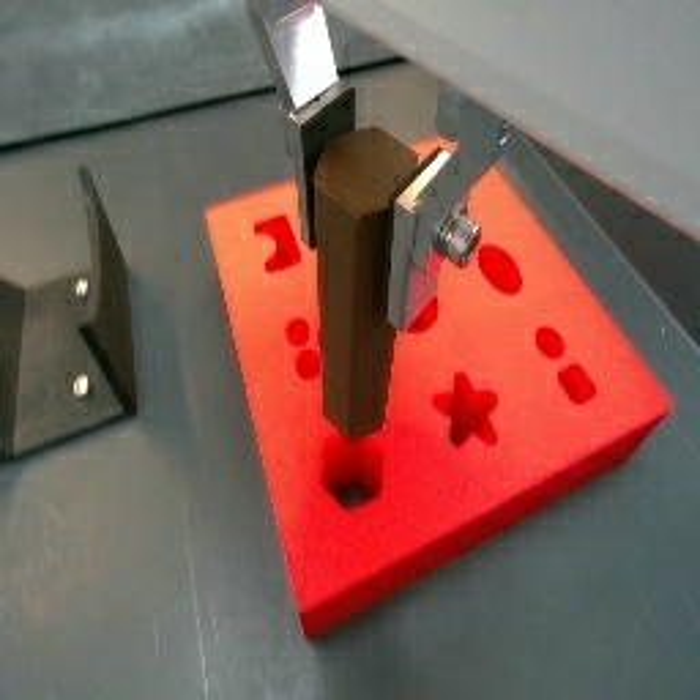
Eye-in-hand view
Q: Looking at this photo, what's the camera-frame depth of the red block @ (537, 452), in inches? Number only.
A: 9.0
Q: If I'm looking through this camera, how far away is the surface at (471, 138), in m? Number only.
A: 0.096
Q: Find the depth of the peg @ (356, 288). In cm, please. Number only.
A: 13.2
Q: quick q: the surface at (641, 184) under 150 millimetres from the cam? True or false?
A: True.
